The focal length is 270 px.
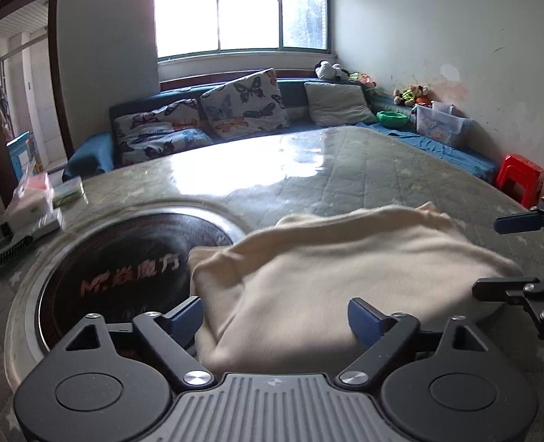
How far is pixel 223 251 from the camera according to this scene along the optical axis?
0.736ft

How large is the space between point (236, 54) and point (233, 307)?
9.169 feet

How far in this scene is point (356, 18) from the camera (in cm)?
216.8

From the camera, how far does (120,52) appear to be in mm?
1420

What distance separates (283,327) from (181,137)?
163.3 centimetres

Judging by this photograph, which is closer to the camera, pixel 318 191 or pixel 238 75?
pixel 318 191

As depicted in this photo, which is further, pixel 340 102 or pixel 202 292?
pixel 340 102

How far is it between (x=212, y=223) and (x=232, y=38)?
279.6 centimetres

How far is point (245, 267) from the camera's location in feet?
0.715

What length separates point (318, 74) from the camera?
2217 millimetres

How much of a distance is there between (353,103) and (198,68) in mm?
1505

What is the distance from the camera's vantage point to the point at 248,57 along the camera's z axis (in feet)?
7.837

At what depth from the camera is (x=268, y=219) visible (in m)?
0.301

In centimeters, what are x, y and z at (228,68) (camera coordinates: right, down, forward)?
(-44.0, -154.5, 237.0)

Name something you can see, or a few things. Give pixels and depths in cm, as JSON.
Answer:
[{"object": "counter", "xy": [365, 170], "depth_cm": 42.6}]

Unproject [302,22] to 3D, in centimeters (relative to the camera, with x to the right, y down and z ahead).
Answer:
(33.5, -229.8, 244.7)

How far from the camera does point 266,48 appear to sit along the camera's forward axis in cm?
249.8

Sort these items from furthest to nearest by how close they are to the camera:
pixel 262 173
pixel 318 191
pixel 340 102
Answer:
1. pixel 340 102
2. pixel 262 173
3. pixel 318 191
